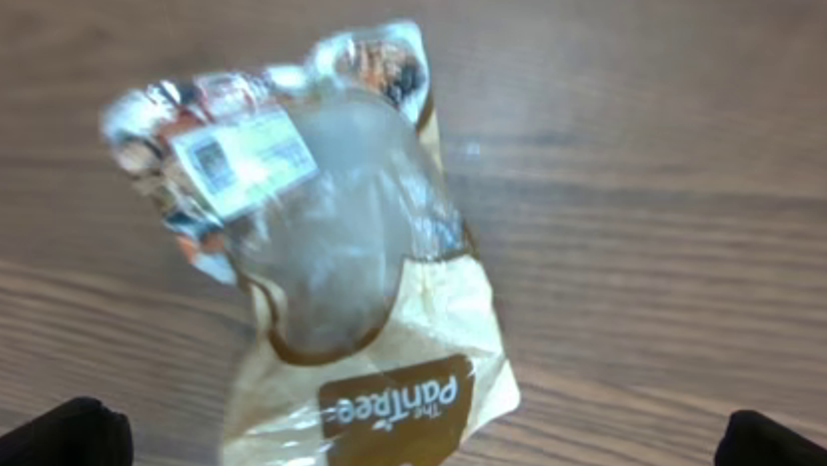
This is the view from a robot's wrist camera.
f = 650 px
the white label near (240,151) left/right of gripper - left
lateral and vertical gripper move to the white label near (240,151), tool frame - left by 2.9 inches, down by 1.0 inches
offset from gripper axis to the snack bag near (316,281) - left by 1.8 inches, down by 3.3 inches
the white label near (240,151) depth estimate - 10.7 inches
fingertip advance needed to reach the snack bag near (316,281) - 7.0 inches
